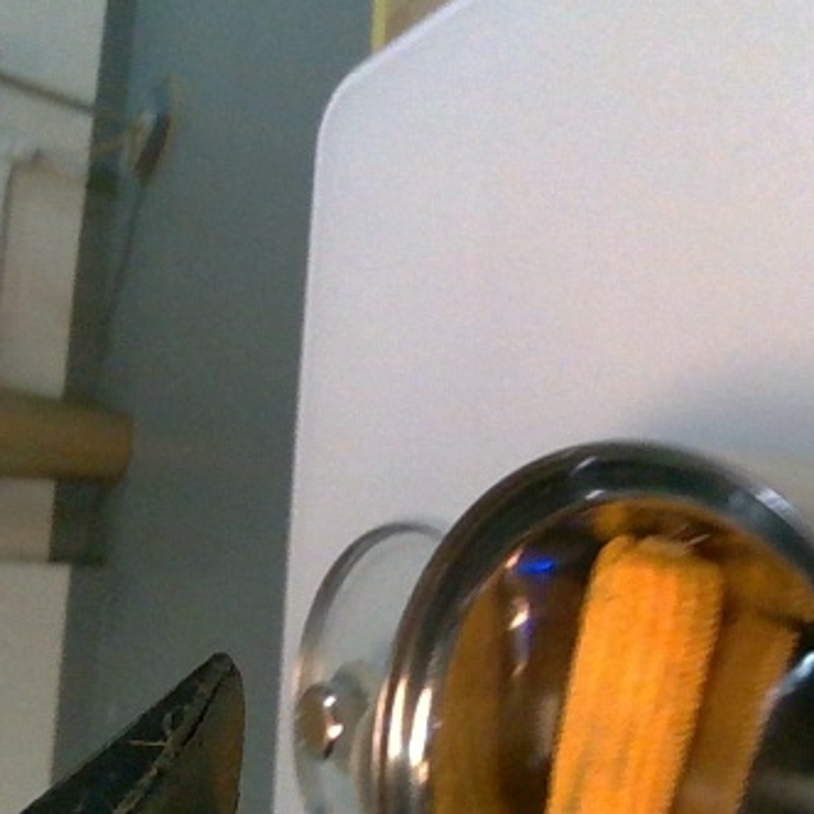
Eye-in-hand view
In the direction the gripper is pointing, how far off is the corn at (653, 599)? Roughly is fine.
198 mm
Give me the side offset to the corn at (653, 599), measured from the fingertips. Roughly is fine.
right by 38 mm
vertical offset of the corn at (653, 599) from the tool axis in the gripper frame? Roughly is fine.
down by 138 mm
